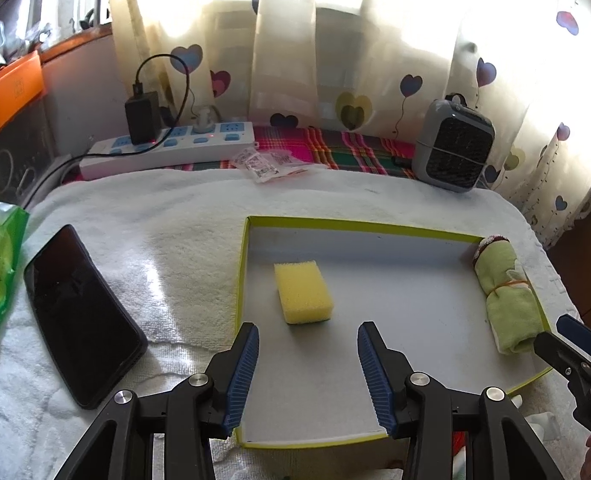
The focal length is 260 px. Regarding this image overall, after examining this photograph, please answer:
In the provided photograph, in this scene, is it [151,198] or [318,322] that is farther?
[151,198]

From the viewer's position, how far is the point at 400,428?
5.7cm

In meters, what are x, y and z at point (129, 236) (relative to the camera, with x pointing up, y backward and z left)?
(0.006, -0.202, 0.149)

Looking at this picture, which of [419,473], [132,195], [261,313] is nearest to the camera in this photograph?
[419,473]

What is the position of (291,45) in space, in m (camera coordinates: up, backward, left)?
(0.263, -0.284, 0.009)

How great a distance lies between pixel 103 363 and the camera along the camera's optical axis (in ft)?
0.399

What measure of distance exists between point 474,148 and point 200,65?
1.301 feet

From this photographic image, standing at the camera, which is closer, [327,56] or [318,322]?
[318,322]

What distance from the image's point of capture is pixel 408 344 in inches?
6.54

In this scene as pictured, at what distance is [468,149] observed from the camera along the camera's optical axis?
0.298 m

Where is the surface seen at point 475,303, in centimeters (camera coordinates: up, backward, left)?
(-5.6, -19.9, -16.8)

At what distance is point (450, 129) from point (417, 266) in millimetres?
212

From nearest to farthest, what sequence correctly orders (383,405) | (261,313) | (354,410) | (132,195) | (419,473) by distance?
(419,473), (383,405), (354,410), (261,313), (132,195)

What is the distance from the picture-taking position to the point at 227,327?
16.5 cm

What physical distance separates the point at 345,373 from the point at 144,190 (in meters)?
0.258

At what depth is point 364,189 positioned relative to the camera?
309 millimetres

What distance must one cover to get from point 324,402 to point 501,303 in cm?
17.2

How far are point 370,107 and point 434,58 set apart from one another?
0.479 ft

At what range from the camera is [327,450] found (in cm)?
11.8

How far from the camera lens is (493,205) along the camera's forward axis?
1.139 ft

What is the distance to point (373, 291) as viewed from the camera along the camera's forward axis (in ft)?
0.637

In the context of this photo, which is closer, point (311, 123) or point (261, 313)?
point (261, 313)

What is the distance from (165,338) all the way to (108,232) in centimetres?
12.6
